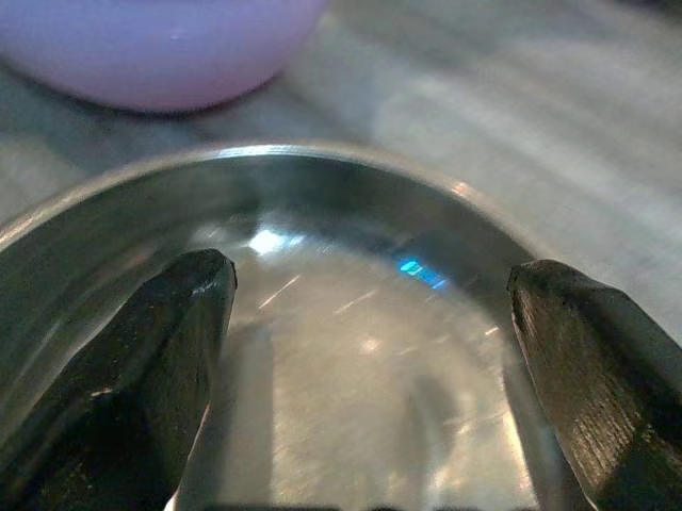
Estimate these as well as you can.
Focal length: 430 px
The surface at (376, 207) is less than 30 cm from camera, true? True or false?
=> True.
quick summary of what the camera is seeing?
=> Two dark gripper fingers are over a shiny, empty metal bowl, with a rounded purple object behind it on a greyish surface.
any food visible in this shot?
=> No, there's no food visible.
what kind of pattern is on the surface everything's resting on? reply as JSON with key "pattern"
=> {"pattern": "blurry light and dark streaks"}
In terms of depth, which comes first from the camera: the surface at (156, 375) or the surface at (535, 73)?
=> The surface at (156, 375).
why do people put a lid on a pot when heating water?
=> A lid keeps the heat in, so the water boils faster.
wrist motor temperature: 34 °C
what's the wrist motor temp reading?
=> 34 °C
In this photo, does the dish at (321, 154) lie less than 20 cm from the point the shot was taken from? True or false?
=> True.
